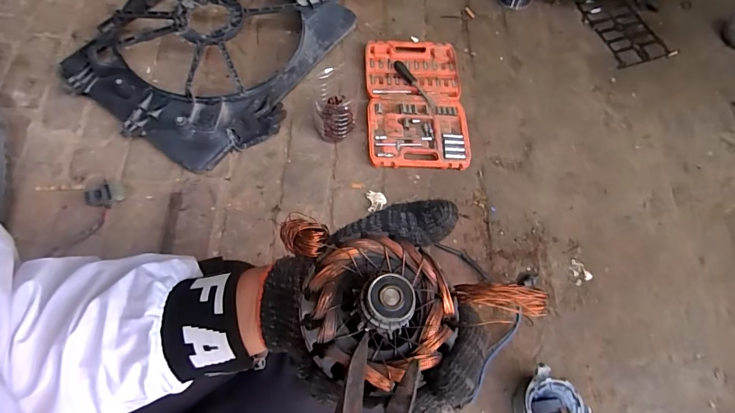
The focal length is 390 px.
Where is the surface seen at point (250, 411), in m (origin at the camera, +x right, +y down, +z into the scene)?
(-0.106, 0.184, 0.347)

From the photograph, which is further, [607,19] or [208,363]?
[607,19]

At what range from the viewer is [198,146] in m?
0.900

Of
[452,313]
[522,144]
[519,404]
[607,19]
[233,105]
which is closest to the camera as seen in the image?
[452,313]

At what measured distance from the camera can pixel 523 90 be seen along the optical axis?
109.7cm

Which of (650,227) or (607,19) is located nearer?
(650,227)

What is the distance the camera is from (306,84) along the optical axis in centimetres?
102.0

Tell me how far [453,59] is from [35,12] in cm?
116.4

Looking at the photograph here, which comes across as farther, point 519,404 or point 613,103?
point 613,103

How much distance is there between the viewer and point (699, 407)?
0.828m

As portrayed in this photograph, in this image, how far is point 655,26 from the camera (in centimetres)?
123.4

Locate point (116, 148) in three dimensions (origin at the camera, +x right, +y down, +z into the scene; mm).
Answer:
(-612, -140, 916)

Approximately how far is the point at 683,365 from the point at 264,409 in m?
0.909

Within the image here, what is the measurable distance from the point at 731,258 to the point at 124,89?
1484mm

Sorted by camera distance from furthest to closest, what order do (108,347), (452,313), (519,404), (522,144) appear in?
(522,144) → (519,404) → (108,347) → (452,313)

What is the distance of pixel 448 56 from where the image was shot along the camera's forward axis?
1.082 metres

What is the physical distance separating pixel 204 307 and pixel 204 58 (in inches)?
37.39

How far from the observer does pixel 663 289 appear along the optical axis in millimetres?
913

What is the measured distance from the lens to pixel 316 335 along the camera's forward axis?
192 mm

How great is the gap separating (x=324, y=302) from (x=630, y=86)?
124.8cm

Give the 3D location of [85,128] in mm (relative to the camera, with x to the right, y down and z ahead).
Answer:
(-693, -191, 921)

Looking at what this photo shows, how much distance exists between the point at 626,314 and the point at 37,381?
100.8 centimetres

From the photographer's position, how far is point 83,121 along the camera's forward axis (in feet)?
3.029
